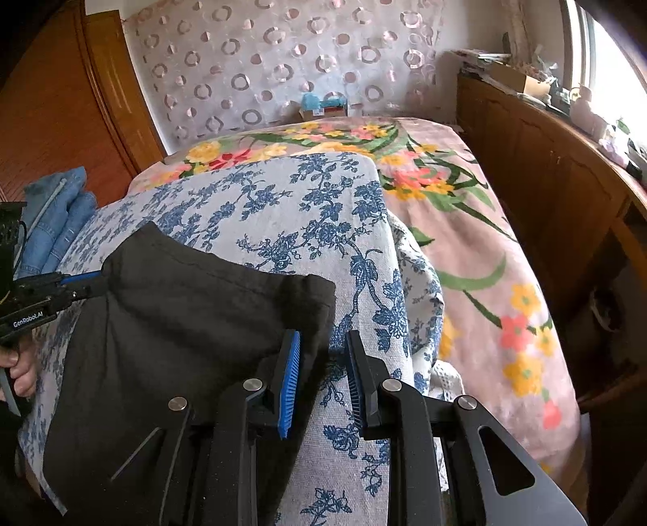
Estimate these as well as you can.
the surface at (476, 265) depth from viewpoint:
45 centimetres
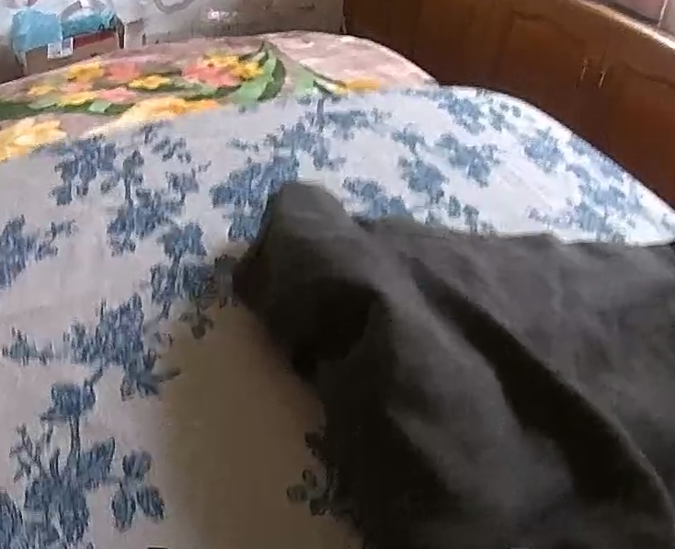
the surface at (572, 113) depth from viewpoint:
135 centimetres
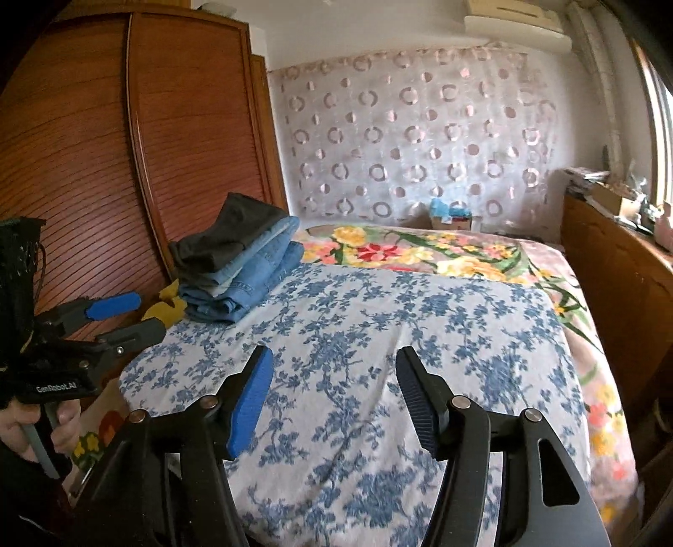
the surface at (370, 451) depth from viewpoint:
27 centimetres
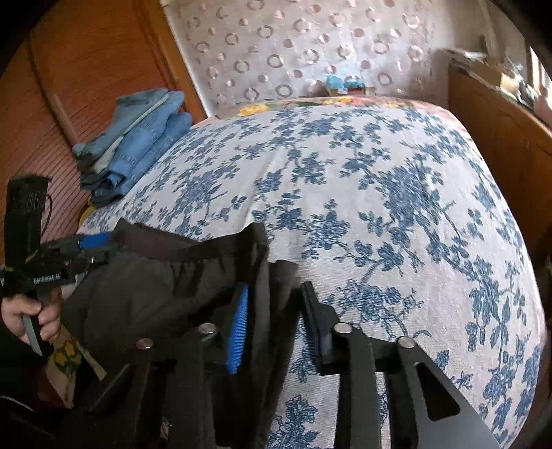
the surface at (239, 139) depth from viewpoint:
35 centimetres
